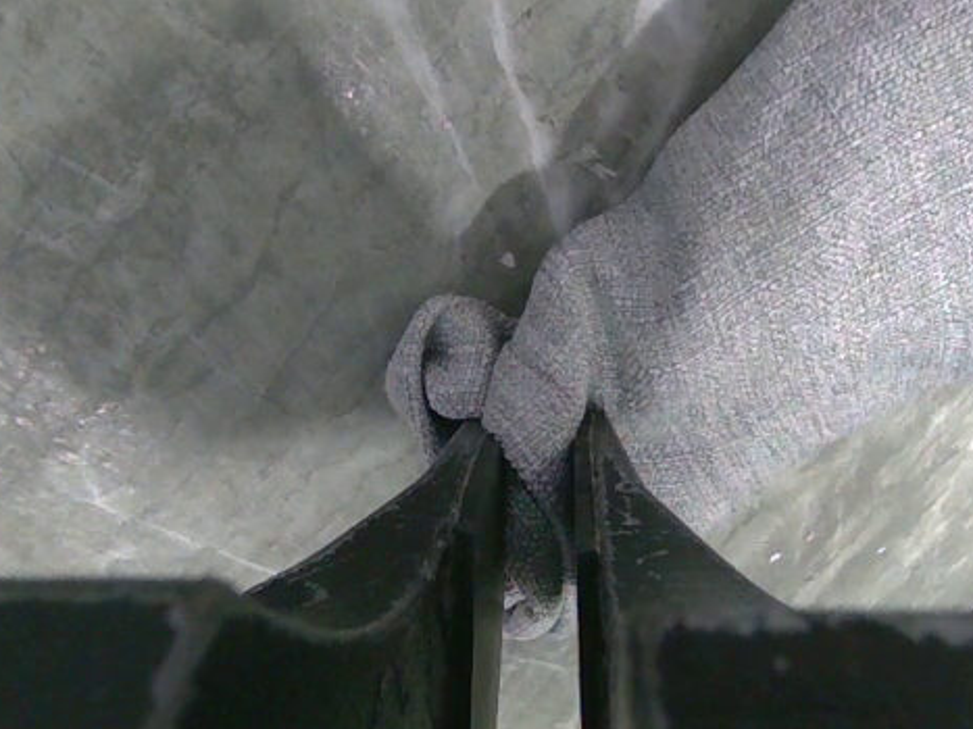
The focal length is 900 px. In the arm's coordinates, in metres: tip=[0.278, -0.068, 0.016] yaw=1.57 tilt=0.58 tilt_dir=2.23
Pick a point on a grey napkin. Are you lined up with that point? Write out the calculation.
Grey napkin: at (869, 232)
Where the gripper would land: (518, 389)
Gap right in the image ≈ 0.041 m
Gap up in the image ≈ 0.036 m
Image right, in the arm's axes = (cos(yaw), sin(yaw)) = (cos(1.57), sin(1.57)) = (0.001, 1.000)
Image up, in the arm's axes = (-sin(yaw), cos(yaw)) = (-1.000, 0.001)
Move = gap right · image right + gap up · image up = 0.041 · (0.001, 1.000) + 0.036 · (-1.000, 0.001) = (-0.036, 0.041) m
Goal = tip + move = (0.278, -0.068) + (-0.036, 0.041) = (0.242, -0.027) m
Length of the move = √((-0.036)² + 0.041²) = 0.055 m
Lined up (within 0.02 m)? 0.055 ≥ 0.02, so no
